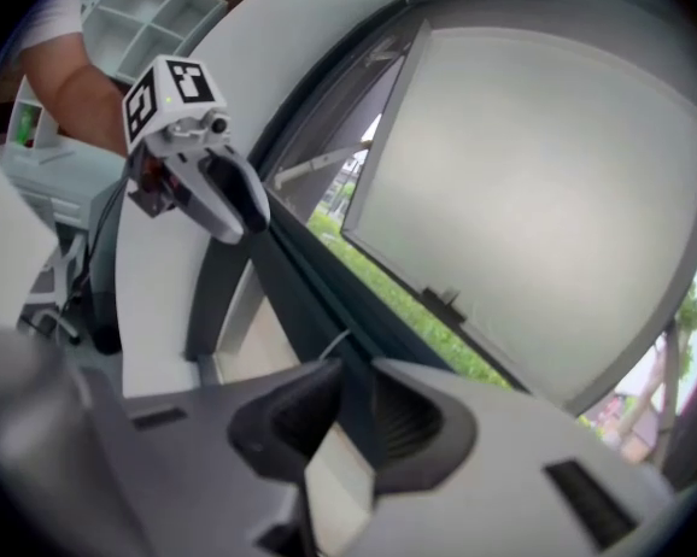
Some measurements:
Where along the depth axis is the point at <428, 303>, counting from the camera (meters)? 0.397 meters.
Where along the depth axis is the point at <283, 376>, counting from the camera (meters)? 0.079 meters.
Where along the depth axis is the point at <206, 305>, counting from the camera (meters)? 0.514 meters.
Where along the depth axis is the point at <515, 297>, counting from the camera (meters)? 0.285 meters.
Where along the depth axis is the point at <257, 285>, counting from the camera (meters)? 0.602 meters.
